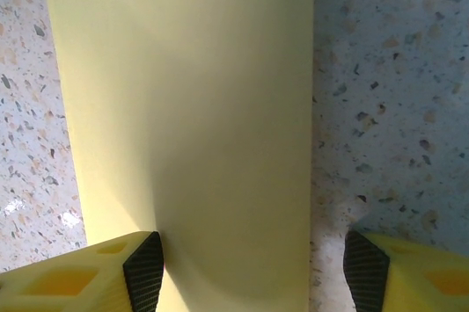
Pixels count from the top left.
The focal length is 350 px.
How far must the end effector move forward until its tips are level with the yellow paper at (180,7), in metres? ~0.015 m.
How far must I translate sideways so my jaws align with the yellow paper at (180,7), in metres? Left by 0.018 m.
From the wrist camera's point of view, how high or low is the yellow paper at (180,7) relative to the gripper's aim, in metres? Up by 0.061 m.
